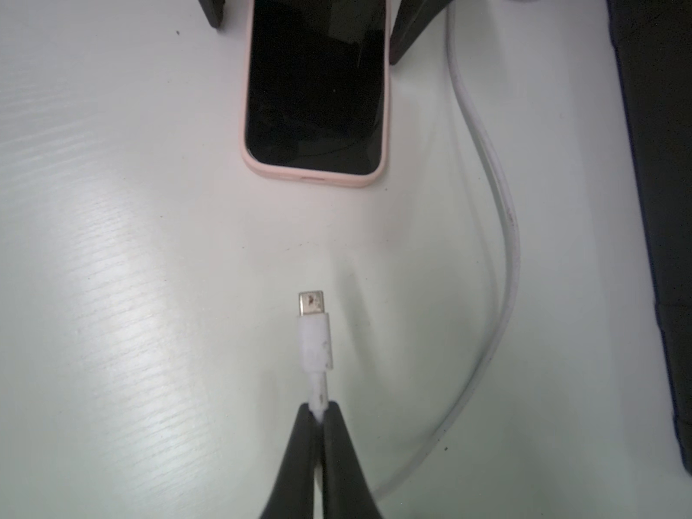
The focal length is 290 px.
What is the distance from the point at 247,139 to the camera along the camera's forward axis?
0.145m

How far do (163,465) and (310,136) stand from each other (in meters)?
0.168

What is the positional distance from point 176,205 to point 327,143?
8.4cm

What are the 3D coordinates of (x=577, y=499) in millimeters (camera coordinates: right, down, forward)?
(141, 138, 199)

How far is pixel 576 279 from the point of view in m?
0.209

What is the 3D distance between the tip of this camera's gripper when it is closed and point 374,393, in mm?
75

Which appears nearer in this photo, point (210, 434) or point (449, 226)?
point (210, 434)

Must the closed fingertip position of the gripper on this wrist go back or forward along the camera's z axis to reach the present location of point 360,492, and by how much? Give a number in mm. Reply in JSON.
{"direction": "back", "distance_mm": 32}

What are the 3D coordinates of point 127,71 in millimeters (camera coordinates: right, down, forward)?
(-109, -88, 133)

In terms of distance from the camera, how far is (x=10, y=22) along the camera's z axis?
0.389 ft

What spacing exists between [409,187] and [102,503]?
212mm

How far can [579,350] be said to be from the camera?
206 millimetres

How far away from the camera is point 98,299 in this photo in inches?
4.90

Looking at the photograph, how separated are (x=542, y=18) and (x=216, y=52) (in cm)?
21.9

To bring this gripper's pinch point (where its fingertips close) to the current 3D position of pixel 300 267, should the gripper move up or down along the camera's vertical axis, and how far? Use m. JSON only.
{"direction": "up", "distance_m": 0.045}

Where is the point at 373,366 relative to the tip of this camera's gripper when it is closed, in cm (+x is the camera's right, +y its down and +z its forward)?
(2.4, 0.5, 6.8)

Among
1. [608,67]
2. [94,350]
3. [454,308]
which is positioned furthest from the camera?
[608,67]

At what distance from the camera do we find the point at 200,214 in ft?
0.459

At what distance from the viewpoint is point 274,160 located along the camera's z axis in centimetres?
14.9

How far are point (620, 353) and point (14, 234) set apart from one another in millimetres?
353

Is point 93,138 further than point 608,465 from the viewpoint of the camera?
No

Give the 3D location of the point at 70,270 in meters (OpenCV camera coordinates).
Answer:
(-0.128, 0.005, 0.122)

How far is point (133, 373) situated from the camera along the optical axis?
0.418 feet

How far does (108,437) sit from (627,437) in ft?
1.007

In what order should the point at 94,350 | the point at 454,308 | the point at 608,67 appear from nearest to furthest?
the point at 94,350 < the point at 454,308 < the point at 608,67

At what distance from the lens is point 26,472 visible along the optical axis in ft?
0.370

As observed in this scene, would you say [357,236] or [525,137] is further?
[525,137]
